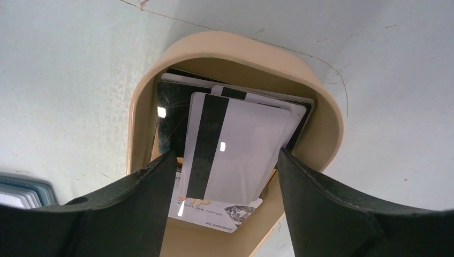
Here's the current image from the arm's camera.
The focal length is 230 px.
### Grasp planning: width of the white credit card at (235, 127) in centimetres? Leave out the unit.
5.4

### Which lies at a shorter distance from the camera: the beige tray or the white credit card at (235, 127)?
beige tray

